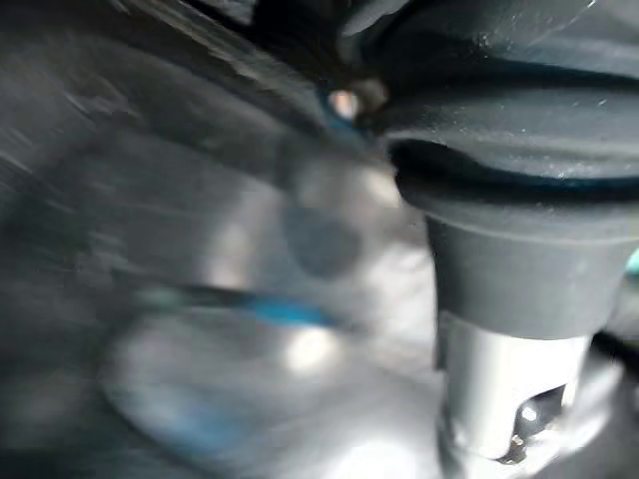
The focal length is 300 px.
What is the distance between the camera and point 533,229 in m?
0.065

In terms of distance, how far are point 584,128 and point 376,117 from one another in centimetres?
3.9

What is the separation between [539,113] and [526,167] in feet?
0.038

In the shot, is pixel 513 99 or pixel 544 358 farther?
pixel 544 358

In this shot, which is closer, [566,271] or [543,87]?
[543,87]

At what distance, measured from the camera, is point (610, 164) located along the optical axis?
5.4 cm

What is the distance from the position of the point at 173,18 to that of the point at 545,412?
0.268 metres

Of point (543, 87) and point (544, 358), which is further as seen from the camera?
point (544, 358)

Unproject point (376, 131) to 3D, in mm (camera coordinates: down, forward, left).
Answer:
(-28, 72, -11)

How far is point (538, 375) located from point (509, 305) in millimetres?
27

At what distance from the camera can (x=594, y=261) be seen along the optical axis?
0.269 ft

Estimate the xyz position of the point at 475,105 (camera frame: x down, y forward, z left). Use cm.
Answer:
(-2.8, 5.9, -2.8)

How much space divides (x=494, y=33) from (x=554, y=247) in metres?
0.055

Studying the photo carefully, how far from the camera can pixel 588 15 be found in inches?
2.42

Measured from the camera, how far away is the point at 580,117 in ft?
0.173

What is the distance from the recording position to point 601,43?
0.211ft

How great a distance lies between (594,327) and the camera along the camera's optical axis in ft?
0.275

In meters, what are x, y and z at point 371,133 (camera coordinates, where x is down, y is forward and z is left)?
(-0.027, 0.072, -0.010)

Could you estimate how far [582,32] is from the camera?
0.063 meters

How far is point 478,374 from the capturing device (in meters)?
0.098
